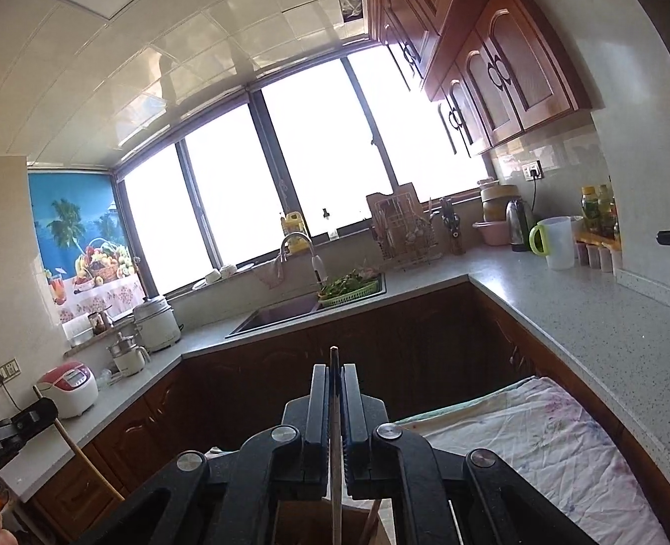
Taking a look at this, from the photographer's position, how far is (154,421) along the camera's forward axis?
3.483 feet

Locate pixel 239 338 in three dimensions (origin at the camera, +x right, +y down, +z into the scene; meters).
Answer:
(-0.439, 0.300, 1.333)

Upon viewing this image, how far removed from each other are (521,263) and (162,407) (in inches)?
64.75

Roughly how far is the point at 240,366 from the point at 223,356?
96 mm

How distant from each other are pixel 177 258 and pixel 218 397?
47.26 inches

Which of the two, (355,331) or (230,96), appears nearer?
(355,331)

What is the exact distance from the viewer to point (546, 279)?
0.789 m

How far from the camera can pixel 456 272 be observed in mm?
1199

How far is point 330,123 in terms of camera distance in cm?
182.8

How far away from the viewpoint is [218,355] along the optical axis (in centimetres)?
136.4

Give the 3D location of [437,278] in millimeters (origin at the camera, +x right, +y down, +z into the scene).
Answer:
(423, 22, 1215)

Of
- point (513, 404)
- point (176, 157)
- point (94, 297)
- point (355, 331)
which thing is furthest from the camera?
point (176, 157)

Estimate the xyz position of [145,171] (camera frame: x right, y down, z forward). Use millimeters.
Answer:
(-1511, -836, 2026)

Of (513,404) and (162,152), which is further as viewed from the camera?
(162,152)

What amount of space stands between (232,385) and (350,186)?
4.415 feet

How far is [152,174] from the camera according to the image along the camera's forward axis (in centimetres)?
202.5

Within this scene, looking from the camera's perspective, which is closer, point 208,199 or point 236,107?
point 236,107

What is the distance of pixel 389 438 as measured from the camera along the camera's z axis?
0.071 metres

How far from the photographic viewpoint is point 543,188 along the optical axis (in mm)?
1187

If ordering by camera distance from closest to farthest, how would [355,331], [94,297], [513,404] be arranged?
[513,404]
[355,331]
[94,297]

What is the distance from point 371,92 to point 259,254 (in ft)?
4.362

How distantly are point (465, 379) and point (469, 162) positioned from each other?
1303 millimetres

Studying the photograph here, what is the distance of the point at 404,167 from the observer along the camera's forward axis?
1.812 meters
